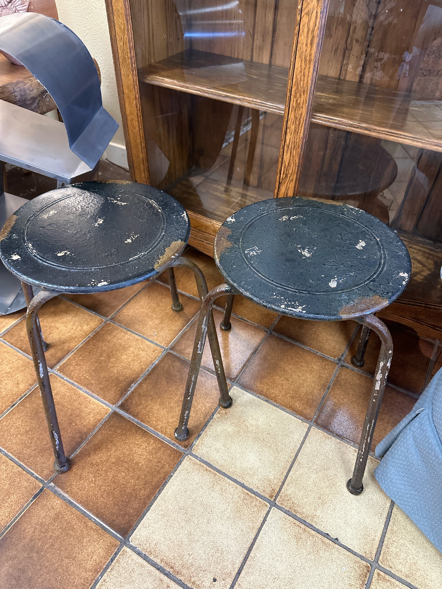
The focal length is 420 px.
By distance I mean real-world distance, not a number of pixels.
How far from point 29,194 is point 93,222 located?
1327mm

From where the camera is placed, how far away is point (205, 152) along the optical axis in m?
1.52

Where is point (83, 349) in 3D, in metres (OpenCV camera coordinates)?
(-0.48, 0.19, 1.47)

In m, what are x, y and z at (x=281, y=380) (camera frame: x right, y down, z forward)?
(0.20, 0.28, 1.39)

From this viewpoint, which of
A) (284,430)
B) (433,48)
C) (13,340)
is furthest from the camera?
(13,340)

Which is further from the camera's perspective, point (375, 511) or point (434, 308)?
point (434, 308)

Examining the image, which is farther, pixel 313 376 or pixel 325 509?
pixel 313 376

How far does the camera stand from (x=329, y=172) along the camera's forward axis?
1263mm

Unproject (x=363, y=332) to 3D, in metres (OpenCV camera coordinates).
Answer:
(0.46, 0.12, 1.37)

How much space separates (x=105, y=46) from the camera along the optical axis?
1.91 metres

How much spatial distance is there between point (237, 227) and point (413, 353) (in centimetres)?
88

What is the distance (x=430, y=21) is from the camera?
1.02m

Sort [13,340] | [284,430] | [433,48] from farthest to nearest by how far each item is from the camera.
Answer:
[13,340], [284,430], [433,48]

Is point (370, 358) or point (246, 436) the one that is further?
point (370, 358)

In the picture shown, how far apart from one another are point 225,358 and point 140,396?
31 centimetres

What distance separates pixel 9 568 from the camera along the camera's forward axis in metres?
0.98

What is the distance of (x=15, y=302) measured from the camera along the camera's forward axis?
159 centimetres

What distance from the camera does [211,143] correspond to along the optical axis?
4.91 ft

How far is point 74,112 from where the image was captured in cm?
104

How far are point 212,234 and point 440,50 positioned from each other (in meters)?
0.86

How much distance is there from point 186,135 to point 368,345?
100cm

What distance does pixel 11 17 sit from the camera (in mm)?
953

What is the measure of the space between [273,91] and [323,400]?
94cm
